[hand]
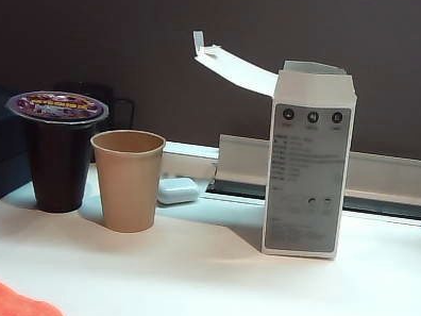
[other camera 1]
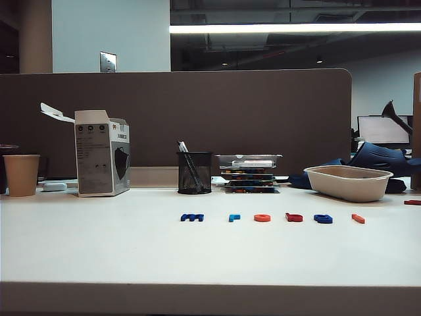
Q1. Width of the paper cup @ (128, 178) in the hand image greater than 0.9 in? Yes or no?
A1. Yes

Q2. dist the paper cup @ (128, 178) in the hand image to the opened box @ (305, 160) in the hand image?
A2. 7.1 in

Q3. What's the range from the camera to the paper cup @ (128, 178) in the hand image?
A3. 19.1 in

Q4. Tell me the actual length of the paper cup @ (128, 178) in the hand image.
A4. 4.4 in

